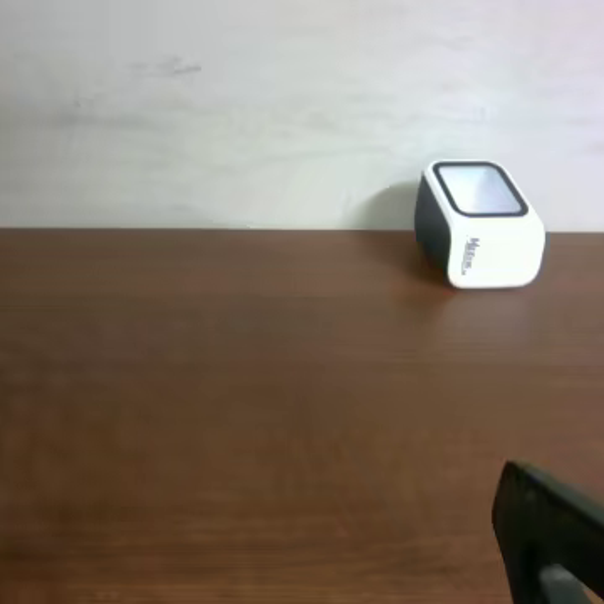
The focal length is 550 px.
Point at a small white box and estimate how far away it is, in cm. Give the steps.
Pixel: (477, 225)
Edges: (415, 224), (542, 224)
Apparent size = 542 - 415 = 127 px
Physical size: about 11.7 cm
Depth = focal length * physical size / apparent size = 550 * 11.7 / 127 = 50.7 cm
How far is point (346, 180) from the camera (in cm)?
60.0
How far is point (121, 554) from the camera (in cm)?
27.0
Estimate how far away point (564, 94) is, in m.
0.557
